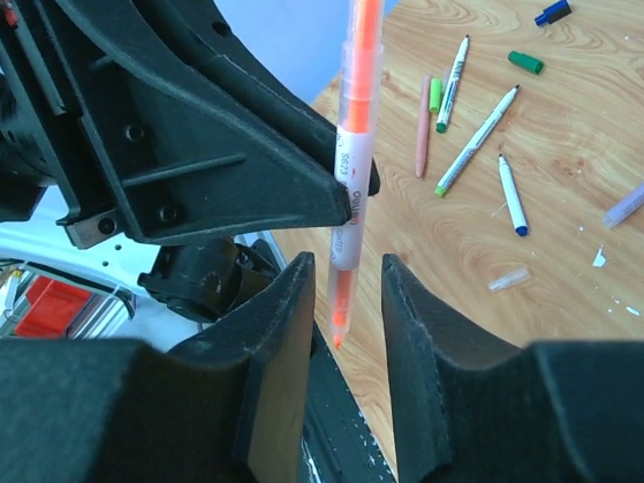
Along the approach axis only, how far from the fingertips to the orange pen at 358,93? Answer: 0.9 centimeters
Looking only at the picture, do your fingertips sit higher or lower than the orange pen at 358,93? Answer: Lower
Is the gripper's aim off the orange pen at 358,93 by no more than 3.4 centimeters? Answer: No
